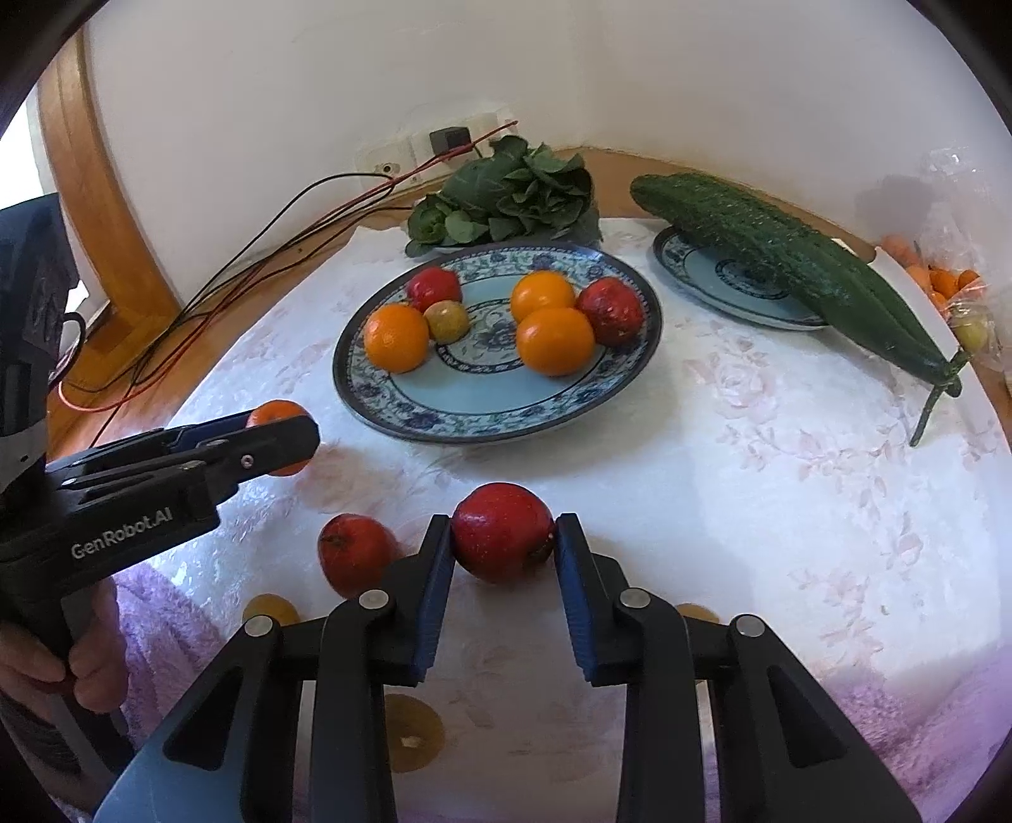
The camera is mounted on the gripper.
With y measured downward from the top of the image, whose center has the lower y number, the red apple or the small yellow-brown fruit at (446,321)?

the small yellow-brown fruit

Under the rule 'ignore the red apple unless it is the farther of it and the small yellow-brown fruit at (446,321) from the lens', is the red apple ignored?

yes

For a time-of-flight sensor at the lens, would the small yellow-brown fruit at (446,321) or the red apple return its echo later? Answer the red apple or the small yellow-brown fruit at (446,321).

the small yellow-brown fruit

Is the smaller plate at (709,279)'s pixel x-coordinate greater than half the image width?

yes

